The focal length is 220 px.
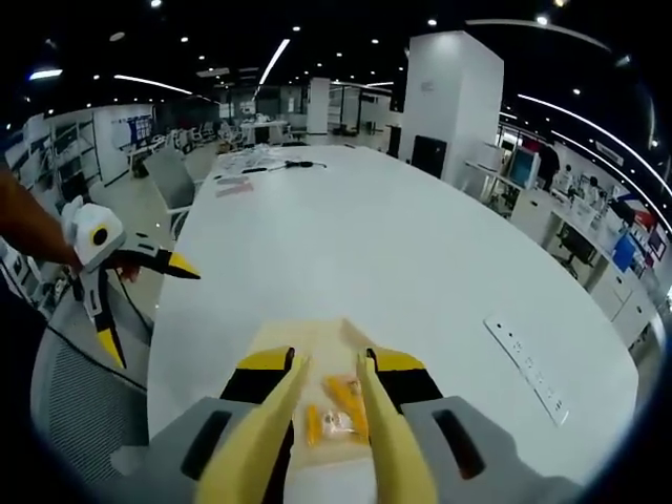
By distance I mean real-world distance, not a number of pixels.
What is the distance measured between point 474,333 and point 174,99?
8.234m

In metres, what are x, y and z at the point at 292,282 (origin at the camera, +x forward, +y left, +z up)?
(0.403, 0.075, -0.056)

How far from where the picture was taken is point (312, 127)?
5.804 m

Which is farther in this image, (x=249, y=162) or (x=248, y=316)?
(x=249, y=162)

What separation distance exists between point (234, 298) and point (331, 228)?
304 mm

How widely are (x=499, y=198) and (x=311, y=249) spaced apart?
11.482ft

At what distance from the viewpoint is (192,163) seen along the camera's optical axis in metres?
4.314

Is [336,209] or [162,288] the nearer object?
[162,288]

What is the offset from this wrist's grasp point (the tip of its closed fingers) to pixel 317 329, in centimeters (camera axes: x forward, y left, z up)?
(17.6, 3.4, -5.4)

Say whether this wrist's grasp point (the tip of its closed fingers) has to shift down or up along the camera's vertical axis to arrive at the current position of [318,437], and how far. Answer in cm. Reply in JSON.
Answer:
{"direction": "down", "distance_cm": 14.2}

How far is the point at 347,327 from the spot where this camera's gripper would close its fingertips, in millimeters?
181

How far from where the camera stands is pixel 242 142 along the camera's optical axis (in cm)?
492.1

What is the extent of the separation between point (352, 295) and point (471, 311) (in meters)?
0.240

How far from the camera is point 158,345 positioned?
25.4 centimetres

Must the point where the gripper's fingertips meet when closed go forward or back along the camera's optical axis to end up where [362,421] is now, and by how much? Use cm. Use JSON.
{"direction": "forward", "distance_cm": 6.7}

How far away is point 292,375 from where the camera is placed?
3.01 inches

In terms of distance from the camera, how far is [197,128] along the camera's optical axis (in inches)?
209.01

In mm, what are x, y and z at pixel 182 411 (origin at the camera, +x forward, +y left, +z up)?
(184, 200, -209)

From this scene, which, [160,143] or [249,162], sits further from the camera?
[160,143]

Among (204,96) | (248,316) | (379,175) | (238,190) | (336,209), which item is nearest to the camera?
(248,316)

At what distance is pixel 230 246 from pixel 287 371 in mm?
465

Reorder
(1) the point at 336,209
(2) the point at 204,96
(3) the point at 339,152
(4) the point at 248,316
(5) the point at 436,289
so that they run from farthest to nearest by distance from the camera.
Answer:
1. (2) the point at 204,96
2. (3) the point at 339,152
3. (1) the point at 336,209
4. (5) the point at 436,289
5. (4) the point at 248,316

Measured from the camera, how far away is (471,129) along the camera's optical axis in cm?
211.8

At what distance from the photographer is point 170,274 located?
0.240 meters

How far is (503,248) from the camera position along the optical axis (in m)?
0.559

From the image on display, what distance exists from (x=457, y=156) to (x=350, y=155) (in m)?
1.813

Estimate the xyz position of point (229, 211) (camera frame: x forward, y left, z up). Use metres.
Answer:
(0.623, 0.319, 0.127)
